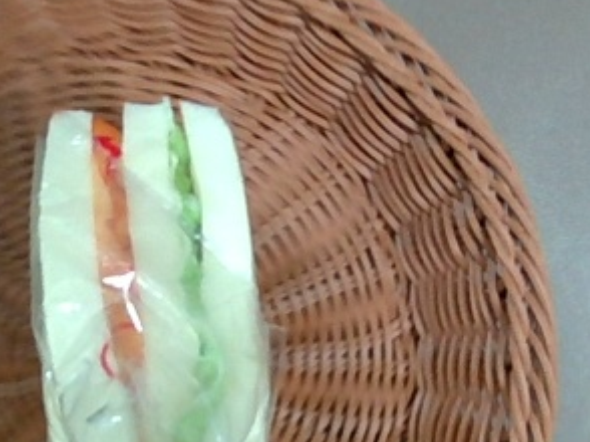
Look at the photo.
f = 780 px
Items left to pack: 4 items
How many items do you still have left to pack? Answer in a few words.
4 items left
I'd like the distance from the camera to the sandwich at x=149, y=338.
About 14.2 centimeters.
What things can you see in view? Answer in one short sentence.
I can see a wrapped sandwich in a brown woven basket on a grey surface.
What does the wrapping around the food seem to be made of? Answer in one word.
Plastic
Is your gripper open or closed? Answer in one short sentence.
I can't tell, because my gripper isn't visible in this photo.
